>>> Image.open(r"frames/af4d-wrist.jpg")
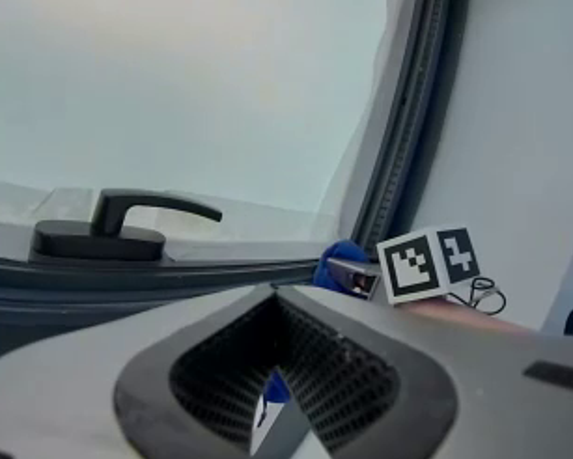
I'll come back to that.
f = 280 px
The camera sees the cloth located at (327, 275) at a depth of 0.419 m.
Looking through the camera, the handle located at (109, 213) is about 0.222 m away.
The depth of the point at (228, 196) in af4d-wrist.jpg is 0.337 m.
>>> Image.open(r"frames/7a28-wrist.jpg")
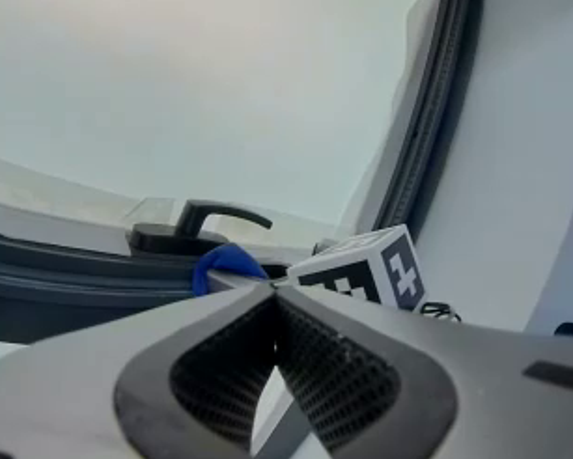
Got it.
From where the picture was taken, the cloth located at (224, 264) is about 0.291 m away.
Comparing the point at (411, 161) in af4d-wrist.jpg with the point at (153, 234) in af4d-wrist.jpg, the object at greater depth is the point at (411, 161) in af4d-wrist.jpg.
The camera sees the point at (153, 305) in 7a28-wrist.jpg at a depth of 0.268 m.
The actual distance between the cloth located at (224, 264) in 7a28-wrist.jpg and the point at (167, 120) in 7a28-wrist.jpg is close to 0.162 m.
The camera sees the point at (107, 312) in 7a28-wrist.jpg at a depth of 0.243 m.
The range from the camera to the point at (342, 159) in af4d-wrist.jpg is 0.443 m.
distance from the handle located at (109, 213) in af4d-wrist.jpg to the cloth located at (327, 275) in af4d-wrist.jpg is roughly 0.298 m
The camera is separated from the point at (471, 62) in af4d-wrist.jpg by 0.387 m.
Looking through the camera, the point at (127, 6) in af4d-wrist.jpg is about 0.169 m away.
